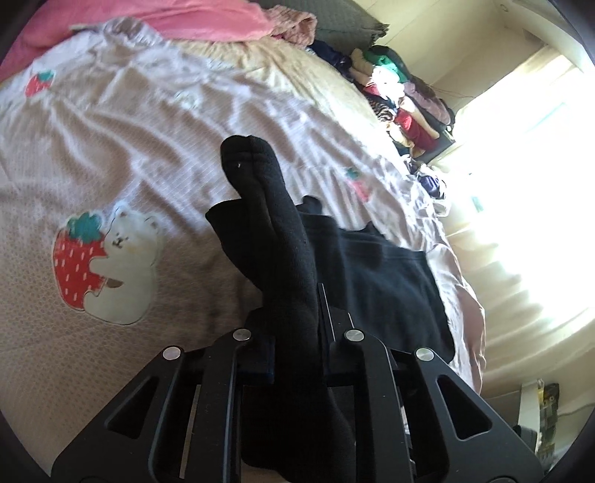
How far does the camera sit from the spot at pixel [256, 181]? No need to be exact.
Seen from the camera, the spot at pixel [256, 181] lies at a depth of 10 centimeters.
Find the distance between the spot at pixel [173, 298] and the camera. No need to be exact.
From the viewpoint of this photo, the spot at pixel [173, 298] is 14 centimeters away.
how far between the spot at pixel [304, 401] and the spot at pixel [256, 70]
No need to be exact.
Going straight from the spot at pixel [304, 401] to the spot at pixel [256, 70] covers 65 centimeters.
